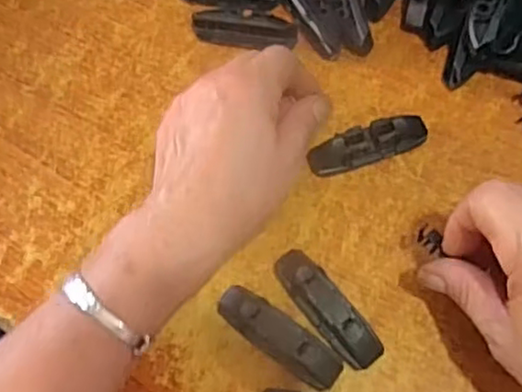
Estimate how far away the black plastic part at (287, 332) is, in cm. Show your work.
Endpoints: (222, 294), (337, 378)
Physical span ≈ 7.6 cm
Apparent span = √((337 - 222)² + (378 - 294)²) = 142 px
Focal length ≈ 650 px
Depth = focal length · physical span / apparent span = 650 · 7.6 / 142 = 34.8 cm
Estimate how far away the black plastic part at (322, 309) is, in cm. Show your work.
Endpoints: (281, 255), (373, 363)
Physical span ≈ 7.7 cm
Apparent span = √((373 - 281)² + (363 - 255)²) = 142 px
Depth = focal length · physical span / apparent span = 650 · 7.7 / 142 = 35.2 cm
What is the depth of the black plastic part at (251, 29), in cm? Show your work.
Endpoints: (191, 27), (297, 30)
Physical span ≈ 7.2 cm
Apparent span = √((297 - 191)² + (30 - 27)²) = 106 px
Depth = focal length · physical span / apparent span = 650 · 7.2 / 106 = 44.2 cm
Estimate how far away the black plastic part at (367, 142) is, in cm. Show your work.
Endpoints: (308, 164), (426, 125)
Physical span ≈ 7.5 cm
Apparent span = √((426 - 308)² + (164 - 125)²) = 124 px
Depth = focal length · physical span / apparent span = 650 · 7.5 / 124 = 39.3 cm
